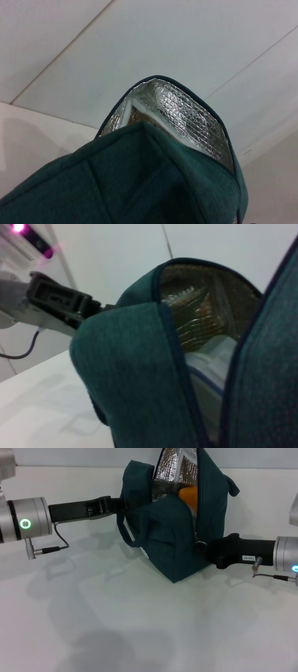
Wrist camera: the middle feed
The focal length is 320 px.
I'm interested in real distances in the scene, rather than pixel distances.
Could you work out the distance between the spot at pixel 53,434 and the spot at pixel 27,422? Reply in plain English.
Just about 0.082 m.
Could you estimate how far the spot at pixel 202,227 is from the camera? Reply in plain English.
Roughly 0.519 m from the viewpoint.
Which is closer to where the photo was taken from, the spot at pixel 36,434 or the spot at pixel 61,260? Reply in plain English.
The closer one is the spot at pixel 36,434.
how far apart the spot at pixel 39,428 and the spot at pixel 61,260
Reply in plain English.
Around 0.850 m.
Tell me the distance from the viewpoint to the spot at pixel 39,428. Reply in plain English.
Looks like 0.488 m.
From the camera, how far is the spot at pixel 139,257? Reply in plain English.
It's 0.714 m away.
